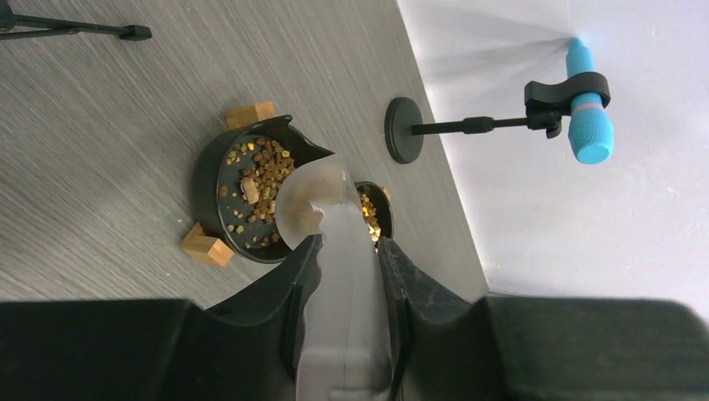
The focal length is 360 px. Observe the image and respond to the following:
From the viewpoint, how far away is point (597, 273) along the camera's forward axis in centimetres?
85.6

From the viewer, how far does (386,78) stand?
1.862 feet

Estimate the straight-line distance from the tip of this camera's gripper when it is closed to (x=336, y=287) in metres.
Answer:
0.033

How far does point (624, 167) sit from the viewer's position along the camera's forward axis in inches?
25.40

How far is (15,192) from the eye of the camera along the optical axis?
22.2 centimetres

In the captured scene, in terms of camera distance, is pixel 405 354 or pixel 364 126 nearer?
pixel 405 354

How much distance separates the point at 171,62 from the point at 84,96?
2.88 inches

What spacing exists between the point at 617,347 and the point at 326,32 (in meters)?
0.479

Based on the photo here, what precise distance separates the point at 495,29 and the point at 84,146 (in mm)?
578

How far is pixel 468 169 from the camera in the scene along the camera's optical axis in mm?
801

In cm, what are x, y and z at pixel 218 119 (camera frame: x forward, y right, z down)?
(33.4, -12.6, -7.6)

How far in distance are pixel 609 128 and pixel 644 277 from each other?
23.13 inches

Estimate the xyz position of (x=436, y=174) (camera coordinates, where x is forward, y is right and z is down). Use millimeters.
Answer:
(729, 165, -54)

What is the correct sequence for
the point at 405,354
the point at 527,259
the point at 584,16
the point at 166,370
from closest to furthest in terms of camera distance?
the point at 166,370
the point at 405,354
the point at 584,16
the point at 527,259

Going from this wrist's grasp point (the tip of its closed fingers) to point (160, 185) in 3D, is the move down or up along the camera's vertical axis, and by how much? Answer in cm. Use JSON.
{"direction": "up", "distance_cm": 3.1}

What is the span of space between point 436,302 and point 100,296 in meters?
0.277

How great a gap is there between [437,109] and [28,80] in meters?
0.626

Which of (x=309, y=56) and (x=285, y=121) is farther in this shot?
(x=309, y=56)

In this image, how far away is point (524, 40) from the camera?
22.41 inches

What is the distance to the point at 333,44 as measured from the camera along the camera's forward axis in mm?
461

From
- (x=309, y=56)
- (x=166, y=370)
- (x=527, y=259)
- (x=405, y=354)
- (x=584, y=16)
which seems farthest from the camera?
(x=527, y=259)

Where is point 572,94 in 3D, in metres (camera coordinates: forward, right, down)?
(0.458, 0.279, -0.136)

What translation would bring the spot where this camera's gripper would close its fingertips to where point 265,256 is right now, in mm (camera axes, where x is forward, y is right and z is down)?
(182, -78, 32)

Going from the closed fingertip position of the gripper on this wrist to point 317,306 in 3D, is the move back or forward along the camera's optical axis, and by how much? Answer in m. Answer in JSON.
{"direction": "back", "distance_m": 0.039}

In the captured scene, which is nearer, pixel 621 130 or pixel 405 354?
pixel 405 354

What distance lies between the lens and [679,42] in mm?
488

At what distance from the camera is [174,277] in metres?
0.305
